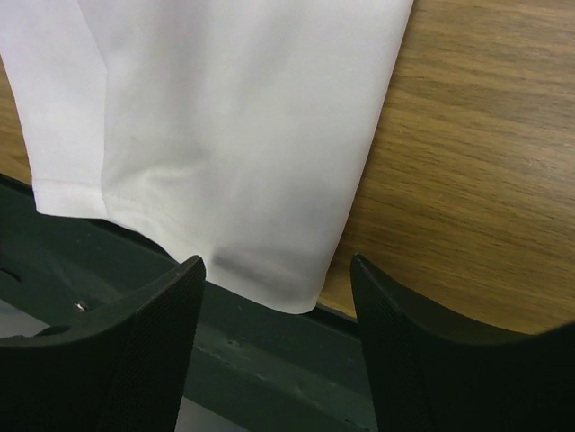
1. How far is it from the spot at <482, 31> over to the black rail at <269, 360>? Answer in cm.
19.3cm.
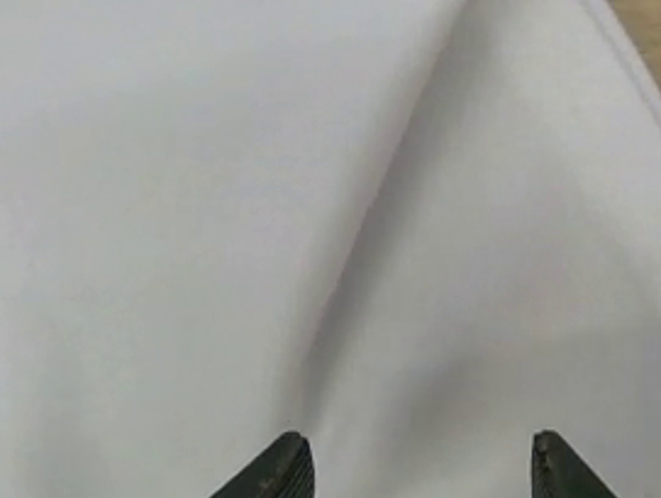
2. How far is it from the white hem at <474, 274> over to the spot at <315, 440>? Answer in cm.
4.8cm.
